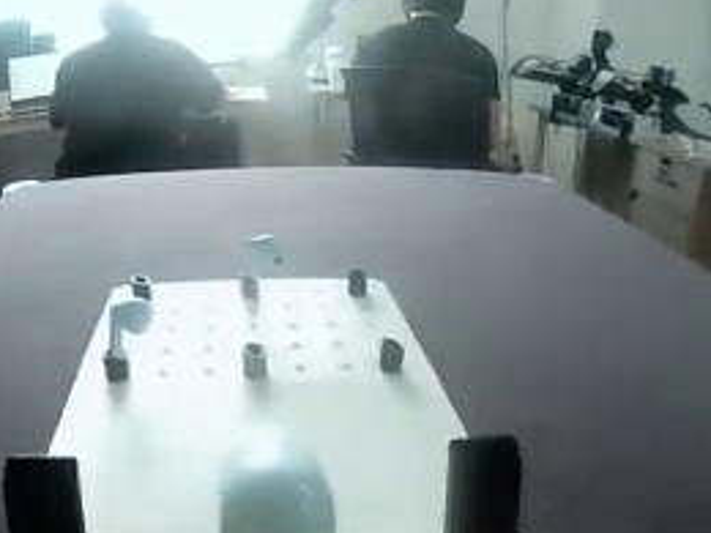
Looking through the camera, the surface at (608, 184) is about 80 in away.
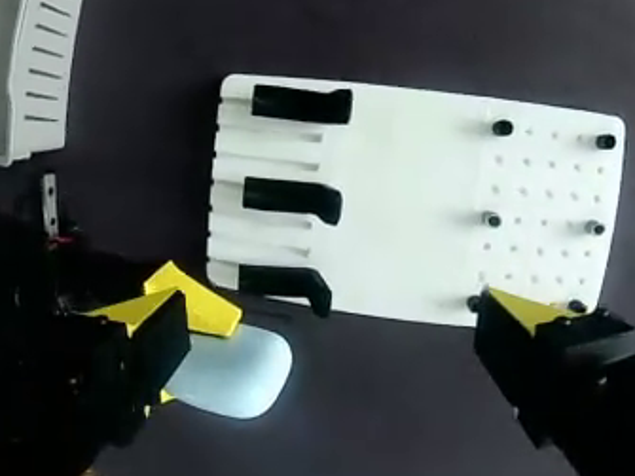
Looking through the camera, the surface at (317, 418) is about 13 in away.
